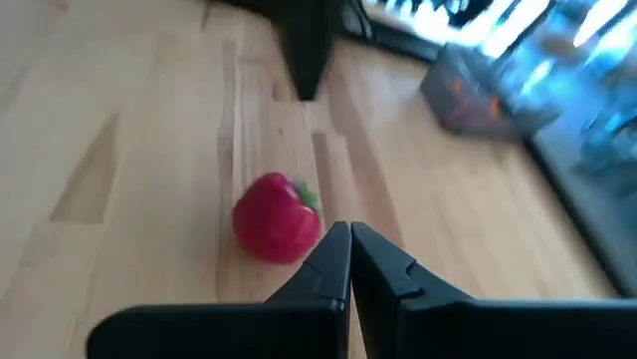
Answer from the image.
Query: As seen in the photo, which lies farther from the camera: pixel (439, 223) or pixel (462, 326)?
Result: It would be pixel (439, 223).
Query: Between pixel (365, 290) and pixel (143, 22), which is at greater depth?
Result: Farther: pixel (143, 22)
Query: Which one's nearer, pixel (542, 146) or pixel (253, 28)?
Result: Should be pixel (253, 28).
Query: Pixel (361, 146) is how far from the camera?
Result: Its depth is about 15.7 inches.
Query: Could you work out the distance between pixel (253, 28) and pixel (361, 146)?
Result: About 9.1 inches apart.
Query: Measure pixel (143, 22) to pixel (439, 223), straight line.
Result: Roughly 16.3 inches in a straight line.
